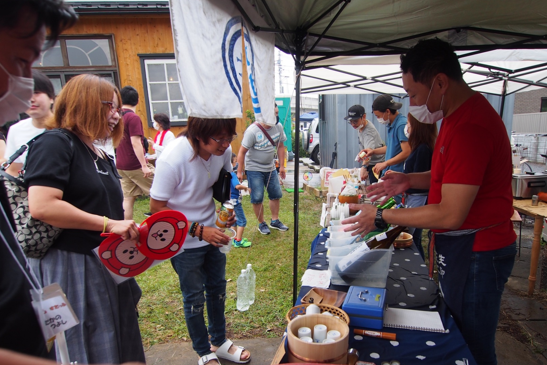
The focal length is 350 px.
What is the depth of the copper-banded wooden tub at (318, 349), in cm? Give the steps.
Edges: (287, 338), (348, 338)
Real size ≈ 21.7 cm
Apparent size = 348 - 287 = 61 px
Distance = focal length · real size / apparent size = 350 · 21.7 / 61 = 124.5 cm
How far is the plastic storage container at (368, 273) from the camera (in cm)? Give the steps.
Edges: (329, 268), (388, 268)
Real size ≈ 35.7 cm
Apparent size = 388 - 329 = 59 px
Distance = focal length · real size / apparent size = 350 · 35.7 / 59 = 211.8 cm
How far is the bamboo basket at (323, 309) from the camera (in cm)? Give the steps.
Edges: (286, 314), (349, 317)
Real size ≈ 28.1 cm
Apparent size = √((349 - 286)² + (317 - 314)²) = 63 px
Distance = focal length · real size / apparent size = 350 · 28.1 / 63 = 156.1 cm
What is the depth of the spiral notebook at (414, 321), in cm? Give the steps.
Edges: (383, 317), (442, 322)
Real size ≈ 28.8 cm
Apparent size = √((442 - 383)² + (322 - 317)²) = 59 px
Distance = focal length · real size / apparent size = 350 · 28.8 / 59 = 170.8 cm
